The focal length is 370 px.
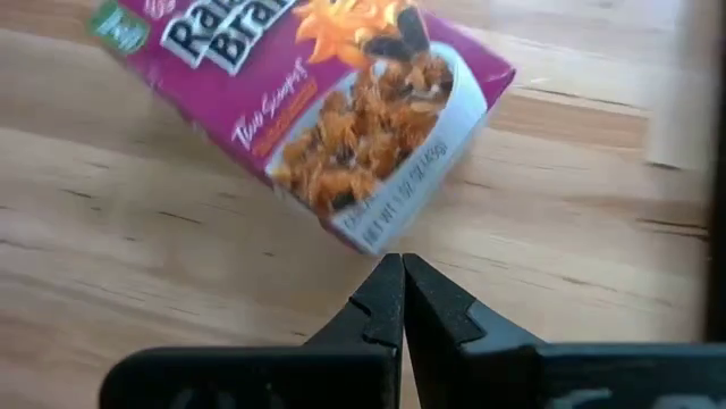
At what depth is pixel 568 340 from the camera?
140 mm

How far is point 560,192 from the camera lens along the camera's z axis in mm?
150

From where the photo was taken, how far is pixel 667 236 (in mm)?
146

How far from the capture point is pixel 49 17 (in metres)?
0.170

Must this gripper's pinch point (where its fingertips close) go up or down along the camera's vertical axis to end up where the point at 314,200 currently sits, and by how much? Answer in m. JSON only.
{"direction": "up", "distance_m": 0.020}

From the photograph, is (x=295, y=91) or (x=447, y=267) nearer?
(x=295, y=91)

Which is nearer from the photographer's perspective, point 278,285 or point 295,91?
point 295,91

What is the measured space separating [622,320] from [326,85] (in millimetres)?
141

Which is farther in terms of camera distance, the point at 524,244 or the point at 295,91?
the point at 524,244

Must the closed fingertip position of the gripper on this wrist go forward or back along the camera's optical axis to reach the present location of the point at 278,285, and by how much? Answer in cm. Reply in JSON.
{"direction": "forward", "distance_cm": 3.7}

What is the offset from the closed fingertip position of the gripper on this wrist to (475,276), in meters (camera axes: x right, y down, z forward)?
(0.031, 0.009, 0.036)

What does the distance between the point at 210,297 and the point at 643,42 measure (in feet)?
0.702

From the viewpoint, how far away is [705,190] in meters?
0.149

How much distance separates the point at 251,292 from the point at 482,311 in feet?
0.340

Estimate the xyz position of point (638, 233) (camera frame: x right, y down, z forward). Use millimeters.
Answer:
(107, 11, 147)

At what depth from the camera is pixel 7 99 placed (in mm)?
162

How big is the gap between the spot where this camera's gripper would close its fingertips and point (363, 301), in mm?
38

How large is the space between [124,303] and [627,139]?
0.713ft

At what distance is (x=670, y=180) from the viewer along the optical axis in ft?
0.493

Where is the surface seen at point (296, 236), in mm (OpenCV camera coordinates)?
(-30, 13, 149)

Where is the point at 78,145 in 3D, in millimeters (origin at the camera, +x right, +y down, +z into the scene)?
(-127, -26, 158)

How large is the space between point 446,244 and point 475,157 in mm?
39

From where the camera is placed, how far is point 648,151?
0.153 m

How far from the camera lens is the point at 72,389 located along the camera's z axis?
5.54 inches

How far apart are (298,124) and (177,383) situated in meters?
0.095
